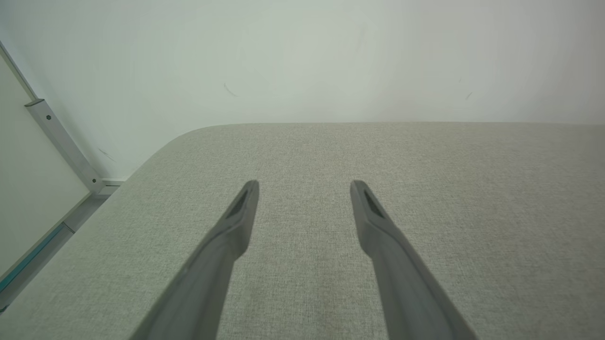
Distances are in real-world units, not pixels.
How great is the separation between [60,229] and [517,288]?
937mm

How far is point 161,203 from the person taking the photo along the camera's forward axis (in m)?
0.262

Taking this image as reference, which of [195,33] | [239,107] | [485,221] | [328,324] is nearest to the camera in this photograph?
[328,324]

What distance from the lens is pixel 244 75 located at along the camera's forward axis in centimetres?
52.2

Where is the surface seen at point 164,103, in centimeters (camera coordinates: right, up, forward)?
(-34.6, 15.3, 57.4)

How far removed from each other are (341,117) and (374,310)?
464 millimetres

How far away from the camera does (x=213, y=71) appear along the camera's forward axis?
1.712 feet

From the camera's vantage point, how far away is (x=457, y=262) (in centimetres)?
17.7

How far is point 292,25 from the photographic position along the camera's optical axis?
0.461 m

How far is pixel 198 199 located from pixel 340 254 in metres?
0.167

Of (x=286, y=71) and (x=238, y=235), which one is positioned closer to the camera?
(x=238, y=235)

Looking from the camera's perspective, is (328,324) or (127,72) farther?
(127,72)

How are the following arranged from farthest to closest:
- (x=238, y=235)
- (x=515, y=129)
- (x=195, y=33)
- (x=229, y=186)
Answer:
(x=195, y=33)
(x=515, y=129)
(x=229, y=186)
(x=238, y=235)

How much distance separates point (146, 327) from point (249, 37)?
0.529 m

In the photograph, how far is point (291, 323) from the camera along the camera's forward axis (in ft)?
0.510

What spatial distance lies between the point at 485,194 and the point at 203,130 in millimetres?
434

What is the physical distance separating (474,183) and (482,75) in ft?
1.276

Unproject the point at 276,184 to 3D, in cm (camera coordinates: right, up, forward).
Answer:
(-2.9, -2.4, 26.4)

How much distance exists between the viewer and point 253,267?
18.8 cm

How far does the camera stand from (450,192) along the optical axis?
235 millimetres

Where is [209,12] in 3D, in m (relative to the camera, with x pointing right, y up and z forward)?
(-0.186, 0.306, 0.456)

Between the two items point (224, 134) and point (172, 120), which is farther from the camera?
point (172, 120)

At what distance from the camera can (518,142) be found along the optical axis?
320 millimetres
